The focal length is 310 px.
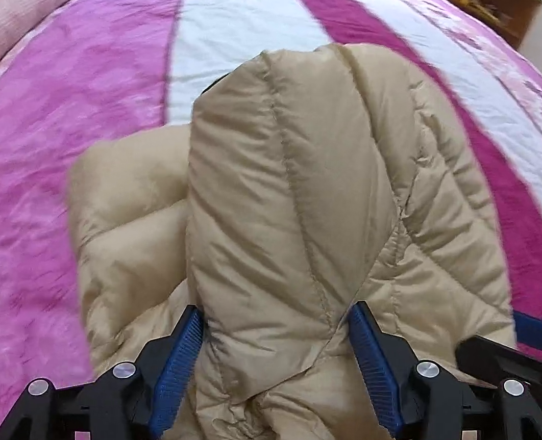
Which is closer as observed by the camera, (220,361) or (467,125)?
(220,361)

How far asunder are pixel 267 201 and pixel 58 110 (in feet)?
1.338

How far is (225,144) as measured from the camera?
12.0cm

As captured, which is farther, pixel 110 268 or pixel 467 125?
pixel 467 125

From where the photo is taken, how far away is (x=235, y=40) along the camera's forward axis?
1.510 feet

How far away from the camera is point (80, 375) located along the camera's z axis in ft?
0.575

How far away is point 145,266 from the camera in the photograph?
0.137 meters

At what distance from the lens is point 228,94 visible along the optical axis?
0.119m

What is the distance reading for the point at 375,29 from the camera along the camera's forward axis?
555 mm

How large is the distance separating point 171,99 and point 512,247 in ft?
1.477

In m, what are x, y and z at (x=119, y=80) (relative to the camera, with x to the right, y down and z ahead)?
(-0.223, -0.207, 0.386)

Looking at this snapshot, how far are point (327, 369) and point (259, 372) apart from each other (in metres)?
0.027

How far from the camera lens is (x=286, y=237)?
0.383 feet

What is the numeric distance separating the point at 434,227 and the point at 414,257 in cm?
1.7

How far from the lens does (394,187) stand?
131mm

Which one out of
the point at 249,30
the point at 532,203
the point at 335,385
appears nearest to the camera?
the point at 335,385

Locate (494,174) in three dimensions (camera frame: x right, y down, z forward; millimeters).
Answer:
(299, -66, 338)

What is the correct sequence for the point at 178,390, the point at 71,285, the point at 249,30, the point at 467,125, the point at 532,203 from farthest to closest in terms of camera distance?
the point at 249,30
the point at 467,125
the point at 532,203
the point at 71,285
the point at 178,390

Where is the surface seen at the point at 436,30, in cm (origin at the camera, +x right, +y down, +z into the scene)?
(43.9, -51.5, 63.4)

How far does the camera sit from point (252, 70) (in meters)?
0.115

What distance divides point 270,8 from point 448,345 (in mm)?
700

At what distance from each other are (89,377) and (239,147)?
0.193 m

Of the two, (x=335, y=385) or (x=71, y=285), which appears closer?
(x=335, y=385)
